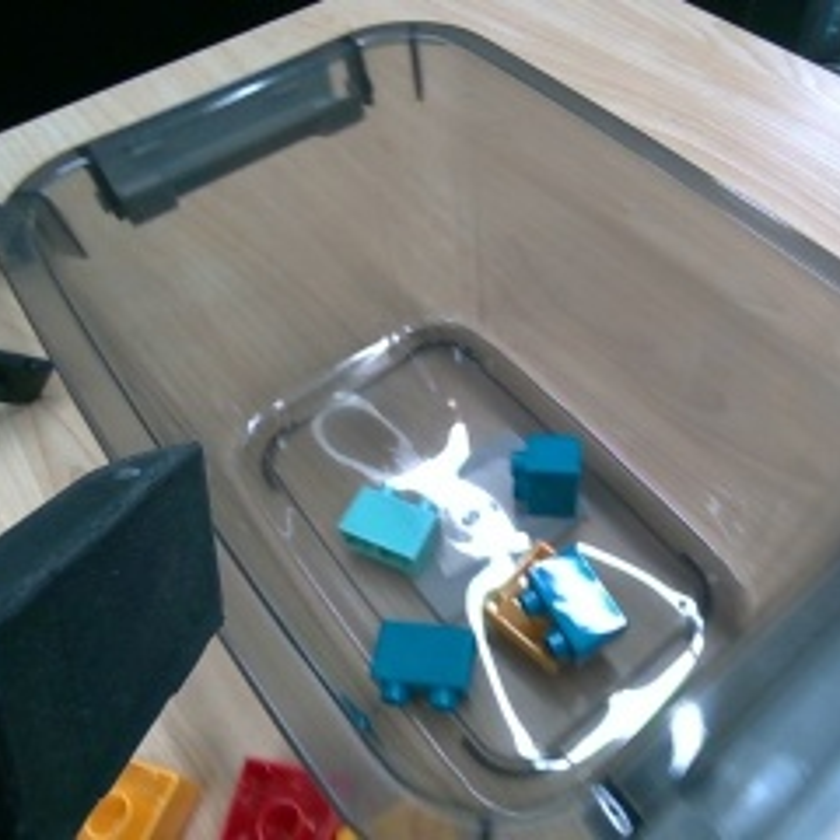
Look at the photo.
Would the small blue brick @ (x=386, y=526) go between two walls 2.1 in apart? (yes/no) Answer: yes
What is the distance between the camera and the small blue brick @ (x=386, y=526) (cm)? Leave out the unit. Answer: 27
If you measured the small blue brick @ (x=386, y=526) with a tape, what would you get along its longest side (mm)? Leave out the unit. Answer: 33
